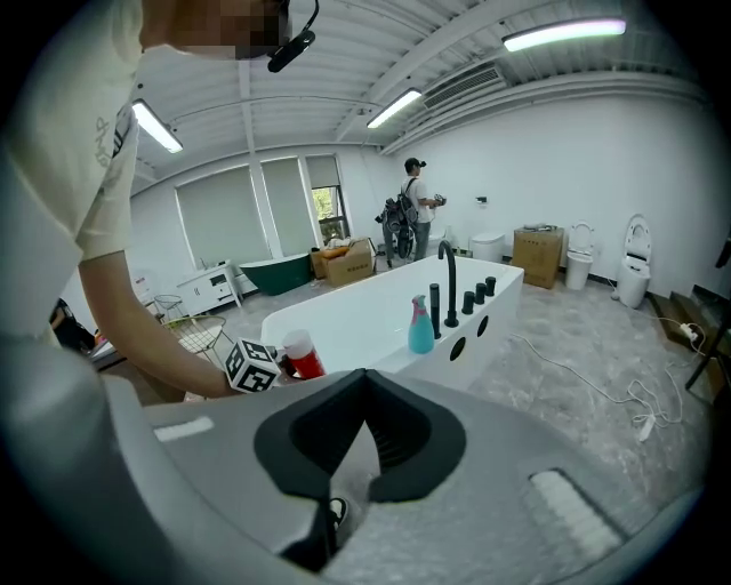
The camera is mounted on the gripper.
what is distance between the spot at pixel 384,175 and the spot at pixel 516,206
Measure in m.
That's roughly 2.845 m.
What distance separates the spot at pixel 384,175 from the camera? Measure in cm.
Close to 358.5 cm.
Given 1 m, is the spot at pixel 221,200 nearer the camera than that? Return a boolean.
False
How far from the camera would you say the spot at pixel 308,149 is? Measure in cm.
It's 273.9 cm away.
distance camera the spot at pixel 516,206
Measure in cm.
Maybe 193.3 cm.
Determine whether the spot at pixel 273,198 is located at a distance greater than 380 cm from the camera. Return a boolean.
False
